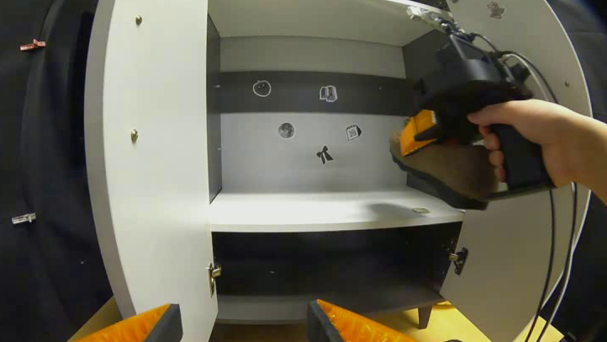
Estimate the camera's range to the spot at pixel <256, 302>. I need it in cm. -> 43.8 centimetres
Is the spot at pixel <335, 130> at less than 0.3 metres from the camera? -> no
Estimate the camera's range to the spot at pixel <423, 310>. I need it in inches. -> 18.5 inches
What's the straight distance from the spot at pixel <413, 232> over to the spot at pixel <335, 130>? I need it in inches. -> 14.0 inches
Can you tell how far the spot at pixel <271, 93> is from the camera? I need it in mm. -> 634 millimetres
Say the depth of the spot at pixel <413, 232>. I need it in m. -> 0.629 metres
